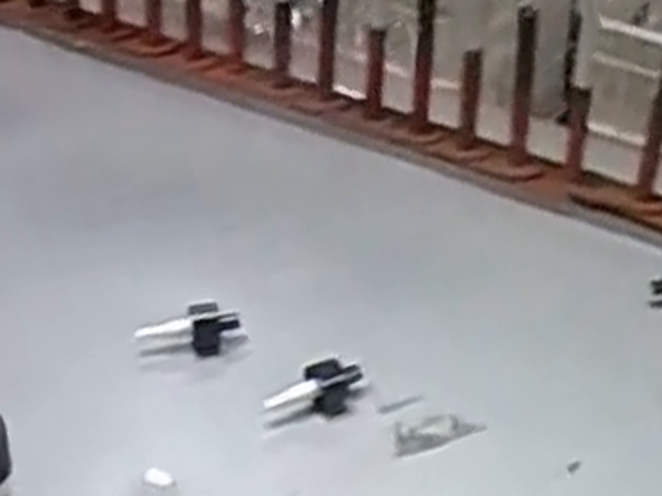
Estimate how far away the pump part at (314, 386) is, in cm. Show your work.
Opposite edges: (263, 408), (362, 370)
Actual size ≈ 7.3 cm
Size in pixels = sqrt((362 - 263)^2 + (408 - 370)^2) = 106 px
Focal length ≈ 1260 px
Distance = focal length * actual size / size in pixels = 1260 * 7.3 / 106 = 86.8 cm
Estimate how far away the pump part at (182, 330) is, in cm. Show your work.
Opposite edges: (155, 348), (236, 311)
Actual size ≈ 6.4 cm
Size in pixels = sqrt((236 - 155)^2 + (348 - 311)^2) = 89 px
Distance = focal length * actual size / size in pixels = 1260 * 6.4 / 89 = 90.6 cm
